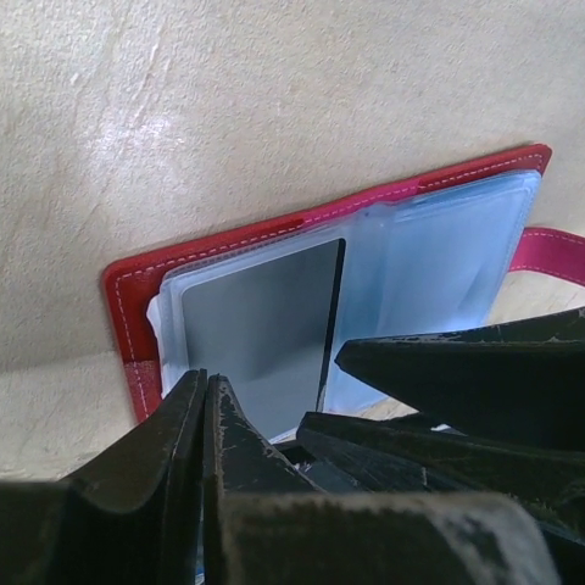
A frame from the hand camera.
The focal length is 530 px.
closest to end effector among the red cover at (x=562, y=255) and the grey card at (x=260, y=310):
the grey card
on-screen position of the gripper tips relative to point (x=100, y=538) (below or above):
above
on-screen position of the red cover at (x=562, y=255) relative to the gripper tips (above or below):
above
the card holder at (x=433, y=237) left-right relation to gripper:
right
